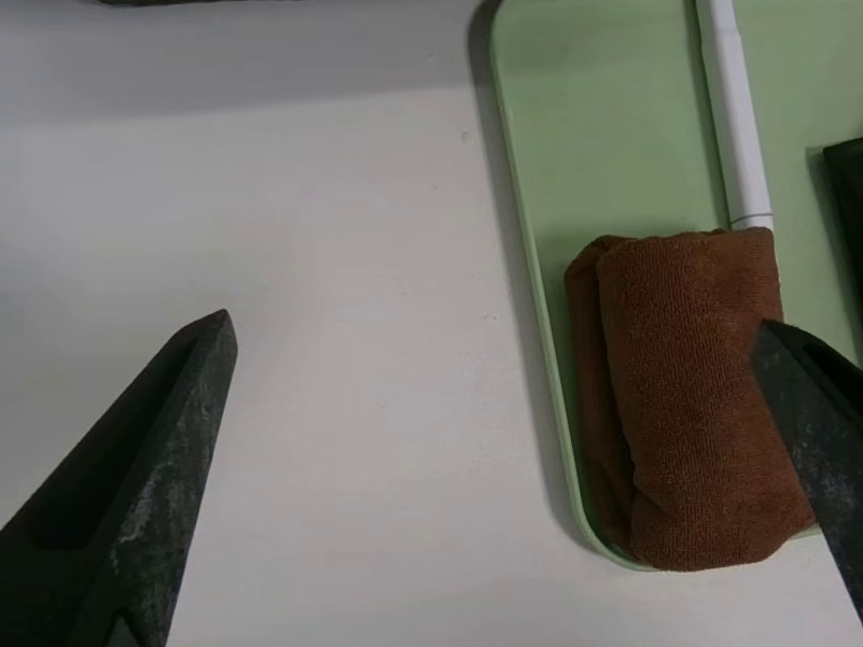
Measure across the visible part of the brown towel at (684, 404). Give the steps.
Actual span: about 12.4 cm
Edges: (660, 237), (708, 568)
Span in the image = sqrt((708 - 660)^2 + (568 - 237)^2) = 334 px
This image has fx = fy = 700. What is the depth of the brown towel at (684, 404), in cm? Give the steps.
Distance = focal length * actual span / span in the image = 700 * 12.4 / 334 = 26.0 cm
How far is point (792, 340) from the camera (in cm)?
11.3
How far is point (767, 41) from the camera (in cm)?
33.9
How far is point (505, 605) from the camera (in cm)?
29.0
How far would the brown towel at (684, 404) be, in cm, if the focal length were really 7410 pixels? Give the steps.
Distance = focal length * actual span / span in the image = 7410 * 12.4 / 334 = 275.1 cm
